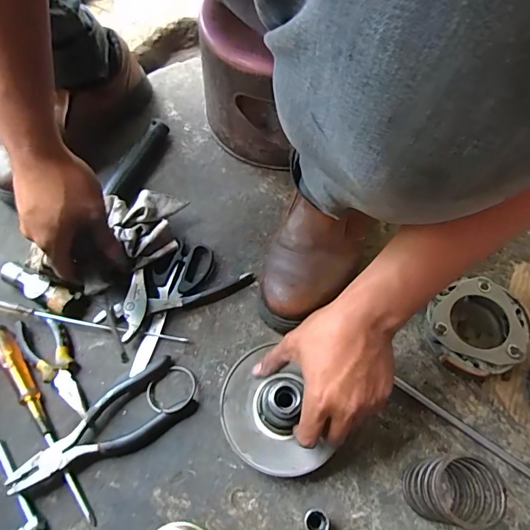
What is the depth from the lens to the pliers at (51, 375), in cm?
48.6
